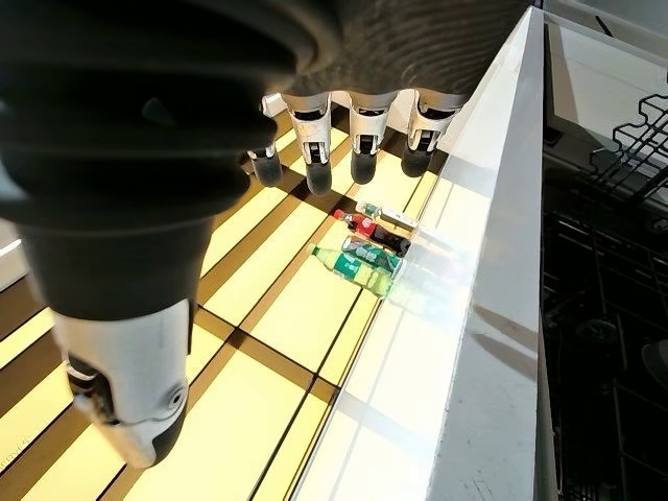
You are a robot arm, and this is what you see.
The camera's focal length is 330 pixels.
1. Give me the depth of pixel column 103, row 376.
74 mm
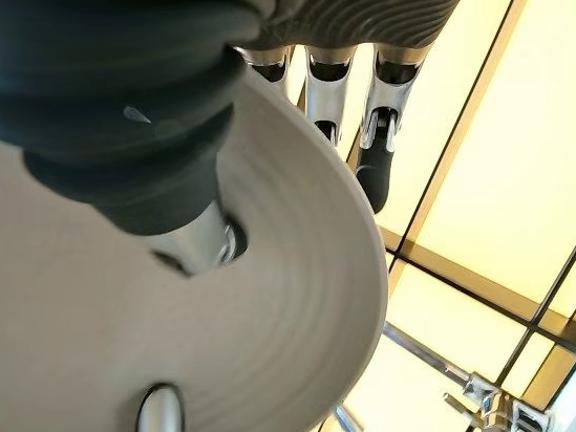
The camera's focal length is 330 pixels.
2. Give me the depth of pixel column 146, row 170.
61 mm
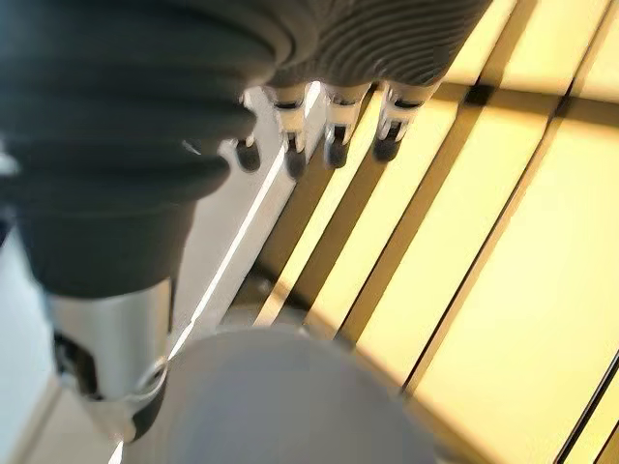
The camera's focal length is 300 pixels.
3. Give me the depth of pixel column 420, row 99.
118 mm
